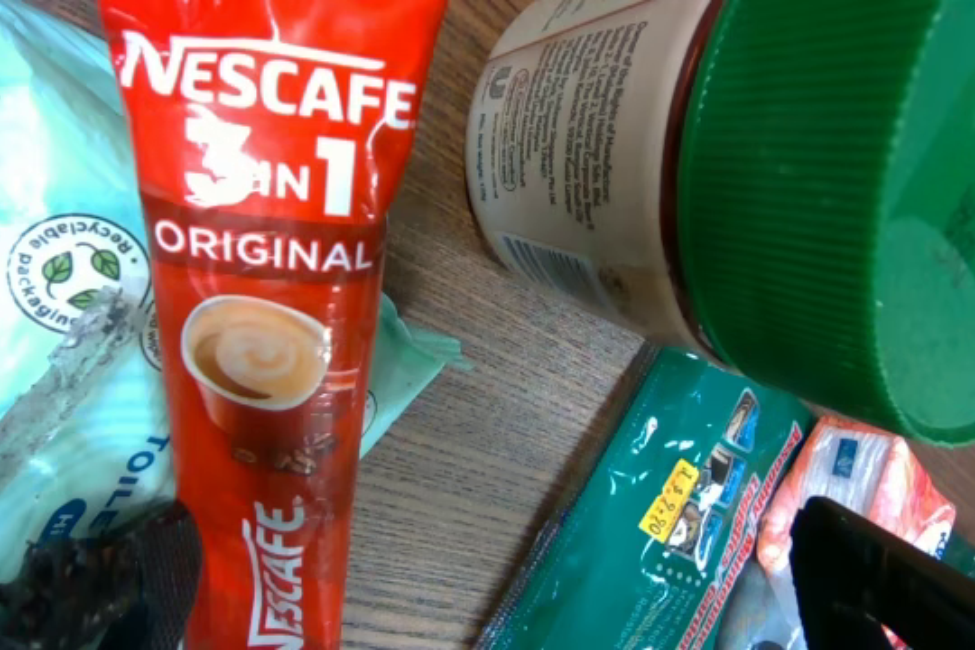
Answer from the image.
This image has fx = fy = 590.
Specify the displacement of the fingertips to the mint wipes packet seen at [22, 309], resolved along the gripper's left-right, up-down and forward-back axes. Use a full sentence.

The displacement from the fingertips to the mint wipes packet seen at [22, 309] in the end-effector frame is 6.9 cm to the left, 3.7 cm up and 0.7 cm forward.

Which way is the green-lidded jar seen at [853, 199], left or right of the gripper jaws? Use a full sentence.

In this image, the green-lidded jar seen at [853, 199] sits on the gripper's right.

Should the end effector go left or right so it's aligned with the red Nescafe stick seen at [275, 309]? Use a full sentence.

From the hand's current position, the red Nescafe stick seen at [275, 309] is to the left.

Seen from my wrist camera, is the red Nescafe stick seen at [275, 309] above or below my line, and how far? Use a full sentence.

On the wrist cam picture, the red Nescafe stick seen at [275, 309] is away from where the fingers aim, vertically, by 4.2 cm up.

